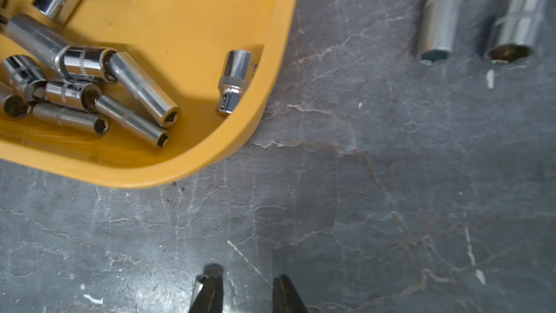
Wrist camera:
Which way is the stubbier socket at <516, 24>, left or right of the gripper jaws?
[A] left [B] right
B
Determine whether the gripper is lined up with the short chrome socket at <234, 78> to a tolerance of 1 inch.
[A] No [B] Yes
A
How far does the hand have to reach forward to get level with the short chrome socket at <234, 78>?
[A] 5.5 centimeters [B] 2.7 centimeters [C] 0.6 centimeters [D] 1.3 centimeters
A
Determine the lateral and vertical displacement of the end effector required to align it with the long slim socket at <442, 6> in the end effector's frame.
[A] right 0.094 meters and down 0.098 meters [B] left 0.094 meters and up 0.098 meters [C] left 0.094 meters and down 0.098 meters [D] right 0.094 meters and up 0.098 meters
D
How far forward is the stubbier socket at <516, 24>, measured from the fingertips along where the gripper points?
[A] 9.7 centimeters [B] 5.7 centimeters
B
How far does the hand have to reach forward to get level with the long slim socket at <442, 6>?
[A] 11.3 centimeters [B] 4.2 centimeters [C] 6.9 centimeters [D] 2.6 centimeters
C
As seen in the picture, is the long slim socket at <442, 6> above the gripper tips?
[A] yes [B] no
A
